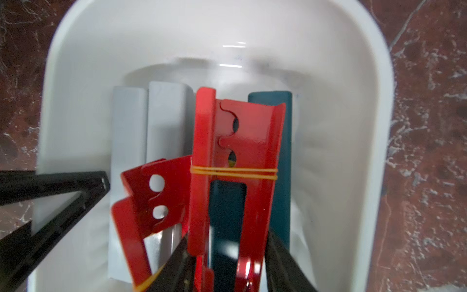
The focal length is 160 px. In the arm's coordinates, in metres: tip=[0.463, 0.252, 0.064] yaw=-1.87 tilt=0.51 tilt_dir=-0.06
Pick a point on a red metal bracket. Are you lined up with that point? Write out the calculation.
Red metal bracket: pixel (202, 151)
Going straight down, the gripper lands at: (237, 209)
Error right in the picture ~ -0.010 m
Error up in the picture ~ 0.047 m
Picture right, in the arm's axes = (cos(yaw), sin(yaw)) = (cos(-1.87), sin(-1.87)) = (-0.295, -0.956)
Picture up, in the arm's axes = (-sin(yaw), cos(yaw)) = (0.956, -0.295)
Move = error right * picture right + error up * picture up = -0.010 * (-0.295, -0.956) + 0.047 * (0.956, -0.295) = (0.048, -0.004) m
New position = tip + move = (0.463, 0.252) + (0.048, -0.004) = (0.511, 0.248) m
Length of the move = sqrt(0.048**2 + (-0.004)**2) = 0.048 m
Lined up (within 0.02 m)? 0.048 >= 0.02, so no
